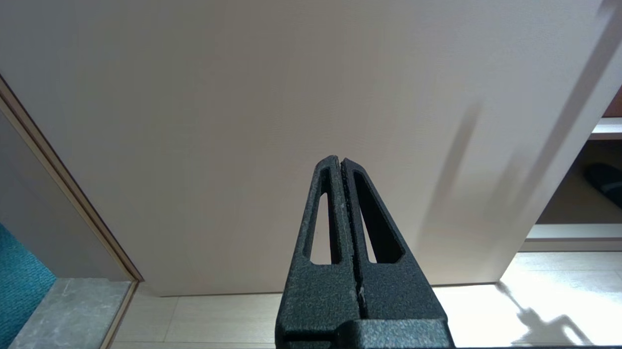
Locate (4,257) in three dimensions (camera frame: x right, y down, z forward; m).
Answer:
(-0.988, 0.268, 1.028)

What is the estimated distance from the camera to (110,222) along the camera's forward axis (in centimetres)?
68.0

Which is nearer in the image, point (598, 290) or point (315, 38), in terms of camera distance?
point (315, 38)

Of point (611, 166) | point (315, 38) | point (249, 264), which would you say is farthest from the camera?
point (611, 166)

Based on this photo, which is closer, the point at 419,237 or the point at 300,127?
the point at 300,127

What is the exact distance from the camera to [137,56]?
1.509ft

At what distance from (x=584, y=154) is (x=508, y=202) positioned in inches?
28.52

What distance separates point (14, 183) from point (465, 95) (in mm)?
891

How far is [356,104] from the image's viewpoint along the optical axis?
51.6 cm

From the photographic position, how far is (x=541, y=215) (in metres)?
0.969

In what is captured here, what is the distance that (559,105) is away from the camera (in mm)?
527

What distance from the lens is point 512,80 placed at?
0.497m

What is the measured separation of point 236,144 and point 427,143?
0.334m

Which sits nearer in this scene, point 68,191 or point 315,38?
point 315,38

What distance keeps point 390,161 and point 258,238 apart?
1.107 ft

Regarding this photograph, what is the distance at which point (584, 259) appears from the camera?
923mm

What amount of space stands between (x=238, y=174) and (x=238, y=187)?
0.031m

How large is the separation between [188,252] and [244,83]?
17.77 inches

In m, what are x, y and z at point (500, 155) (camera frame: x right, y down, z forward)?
(0.347, -0.035, 0.589)

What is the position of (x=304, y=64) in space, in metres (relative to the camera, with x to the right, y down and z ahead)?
(-0.010, -0.160, 0.472)

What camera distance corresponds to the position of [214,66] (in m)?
0.471

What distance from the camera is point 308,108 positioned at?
0.518 metres

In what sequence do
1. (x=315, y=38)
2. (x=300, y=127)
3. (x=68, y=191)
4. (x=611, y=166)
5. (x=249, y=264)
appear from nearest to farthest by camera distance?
(x=315, y=38) < (x=300, y=127) < (x=68, y=191) < (x=249, y=264) < (x=611, y=166)
